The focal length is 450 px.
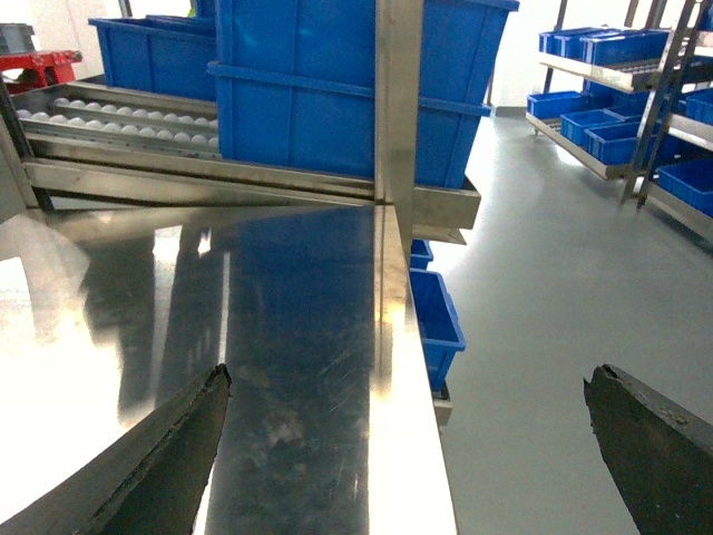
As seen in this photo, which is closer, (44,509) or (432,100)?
(44,509)

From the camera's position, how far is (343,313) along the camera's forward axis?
1.604ft

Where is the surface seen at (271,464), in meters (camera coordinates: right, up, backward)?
(-0.066, -0.135, -0.323)

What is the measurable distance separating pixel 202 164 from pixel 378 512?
26.02 inches

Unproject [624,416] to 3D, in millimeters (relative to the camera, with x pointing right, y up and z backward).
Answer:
(50, -26, -84)

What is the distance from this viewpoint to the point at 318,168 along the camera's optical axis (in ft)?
2.708

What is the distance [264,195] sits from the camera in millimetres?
767

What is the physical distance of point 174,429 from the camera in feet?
0.263

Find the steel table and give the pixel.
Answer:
[280,290]

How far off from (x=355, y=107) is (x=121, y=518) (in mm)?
771

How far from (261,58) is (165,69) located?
58.0 centimetres

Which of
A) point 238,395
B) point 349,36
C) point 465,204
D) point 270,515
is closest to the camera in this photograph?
point 270,515

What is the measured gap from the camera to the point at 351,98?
756mm

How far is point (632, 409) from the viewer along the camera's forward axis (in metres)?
0.081

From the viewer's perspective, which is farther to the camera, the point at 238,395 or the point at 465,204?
the point at 465,204

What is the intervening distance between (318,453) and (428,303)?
1039 millimetres

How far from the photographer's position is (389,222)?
702 millimetres

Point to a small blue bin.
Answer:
[437,323]

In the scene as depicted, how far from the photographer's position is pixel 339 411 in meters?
0.366
